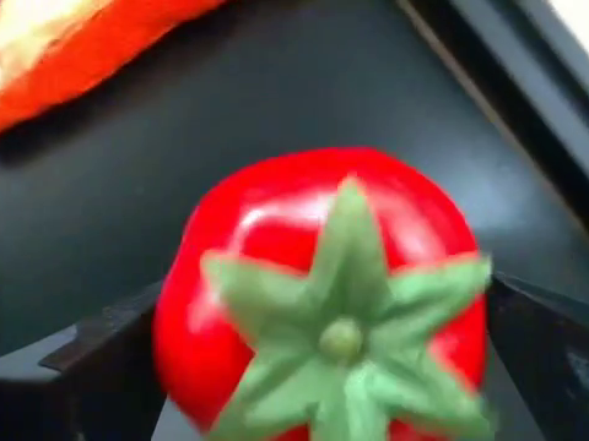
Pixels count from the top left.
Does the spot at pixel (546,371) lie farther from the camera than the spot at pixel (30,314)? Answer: no
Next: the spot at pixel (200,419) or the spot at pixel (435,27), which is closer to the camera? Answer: the spot at pixel (200,419)
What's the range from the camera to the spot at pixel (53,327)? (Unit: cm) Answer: 14.7 cm
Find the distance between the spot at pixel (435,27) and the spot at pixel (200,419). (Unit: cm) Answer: 13.0 cm
